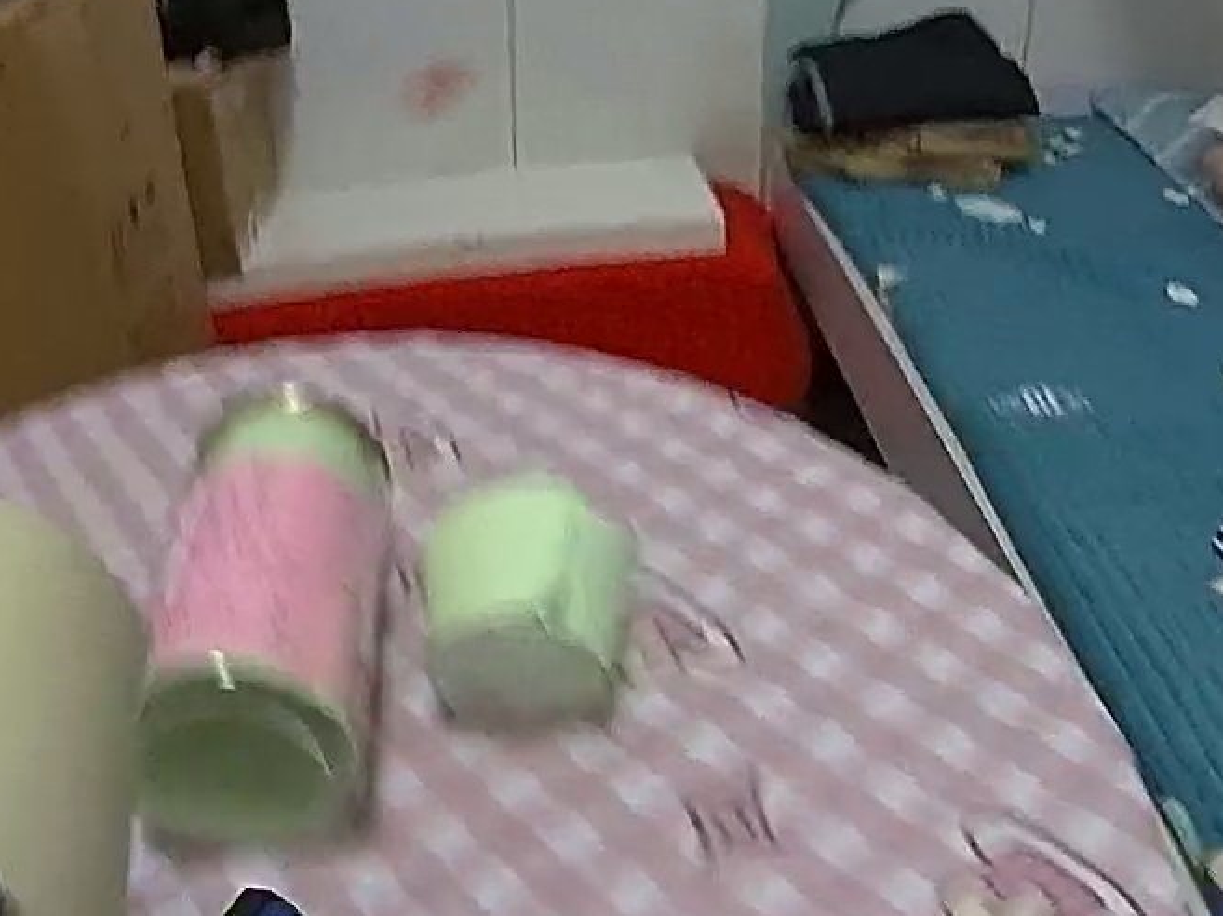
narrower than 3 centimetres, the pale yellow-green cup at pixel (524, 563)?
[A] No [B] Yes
[A] No
